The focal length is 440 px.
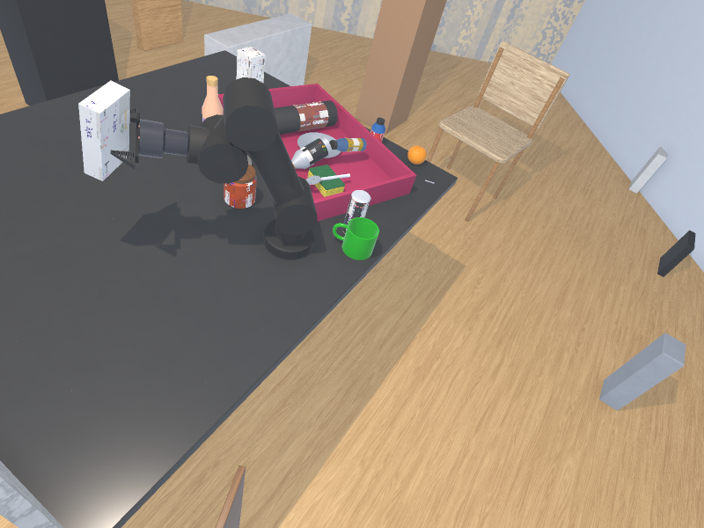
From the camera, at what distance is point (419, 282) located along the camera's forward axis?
88.48 inches

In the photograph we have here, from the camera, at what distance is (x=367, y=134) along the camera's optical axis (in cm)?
151.6

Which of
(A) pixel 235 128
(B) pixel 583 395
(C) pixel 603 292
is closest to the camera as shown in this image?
(A) pixel 235 128

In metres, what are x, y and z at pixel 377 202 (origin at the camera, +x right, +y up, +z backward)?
(0.079, 0.192, -1.381)

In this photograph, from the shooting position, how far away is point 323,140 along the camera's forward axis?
54.61 inches

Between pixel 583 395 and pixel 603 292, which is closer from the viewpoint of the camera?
pixel 583 395

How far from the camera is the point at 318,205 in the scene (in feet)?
3.994

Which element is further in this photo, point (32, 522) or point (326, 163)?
point (326, 163)

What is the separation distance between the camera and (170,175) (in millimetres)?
1267

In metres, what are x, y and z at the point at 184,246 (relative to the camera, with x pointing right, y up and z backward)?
(-0.419, 0.043, -1.100)

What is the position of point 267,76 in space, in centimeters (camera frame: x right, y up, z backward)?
(-34.4, 76.8, -179.9)

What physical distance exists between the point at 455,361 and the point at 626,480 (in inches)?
31.11

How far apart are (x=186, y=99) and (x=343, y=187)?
0.684m

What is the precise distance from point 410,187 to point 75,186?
3.150 feet

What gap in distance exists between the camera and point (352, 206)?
3.863 feet

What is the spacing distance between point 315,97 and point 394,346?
1092mm

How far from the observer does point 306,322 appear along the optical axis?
102.4cm

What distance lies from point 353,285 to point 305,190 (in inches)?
10.69

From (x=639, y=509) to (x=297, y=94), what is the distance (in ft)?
6.708

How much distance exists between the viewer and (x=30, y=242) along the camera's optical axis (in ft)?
3.321

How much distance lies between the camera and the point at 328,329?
193.8 centimetres

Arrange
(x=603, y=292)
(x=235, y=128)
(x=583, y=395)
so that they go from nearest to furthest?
(x=235, y=128), (x=583, y=395), (x=603, y=292)
